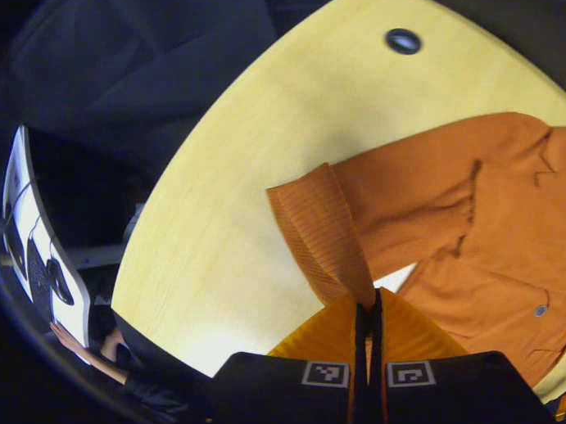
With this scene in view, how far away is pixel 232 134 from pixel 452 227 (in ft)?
0.959

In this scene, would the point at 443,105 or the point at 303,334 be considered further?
the point at 443,105

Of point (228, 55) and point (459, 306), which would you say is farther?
point (228, 55)

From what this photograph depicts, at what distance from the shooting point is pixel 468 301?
25.2 centimetres

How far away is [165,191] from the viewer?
32.7cm

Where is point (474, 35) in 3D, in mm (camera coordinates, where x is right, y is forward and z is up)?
(259, 225, 305)

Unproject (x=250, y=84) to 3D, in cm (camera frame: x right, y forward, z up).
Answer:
(-5.4, 30.3, 18.0)

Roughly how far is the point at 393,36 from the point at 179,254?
435 mm

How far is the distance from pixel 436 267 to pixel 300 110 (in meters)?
0.267

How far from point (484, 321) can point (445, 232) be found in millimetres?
166

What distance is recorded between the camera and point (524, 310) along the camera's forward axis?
229mm

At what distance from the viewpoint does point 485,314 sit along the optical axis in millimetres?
246

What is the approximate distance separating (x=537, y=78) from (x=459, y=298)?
0.402 m

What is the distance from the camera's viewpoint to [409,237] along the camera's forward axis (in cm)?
26.4

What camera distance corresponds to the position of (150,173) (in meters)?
1.093

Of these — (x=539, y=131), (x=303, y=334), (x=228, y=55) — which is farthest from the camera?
(x=228, y=55)

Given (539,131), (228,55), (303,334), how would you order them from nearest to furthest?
(303,334)
(539,131)
(228,55)

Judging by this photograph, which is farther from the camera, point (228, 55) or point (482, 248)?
point (228, 55)

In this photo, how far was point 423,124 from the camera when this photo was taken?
25.8 cm

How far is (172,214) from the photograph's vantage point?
0.324 metres

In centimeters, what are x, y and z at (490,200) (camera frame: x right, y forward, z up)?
(24.4, 24.1, 1.0)

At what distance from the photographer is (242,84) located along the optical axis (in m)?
0.305

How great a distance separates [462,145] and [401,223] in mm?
133
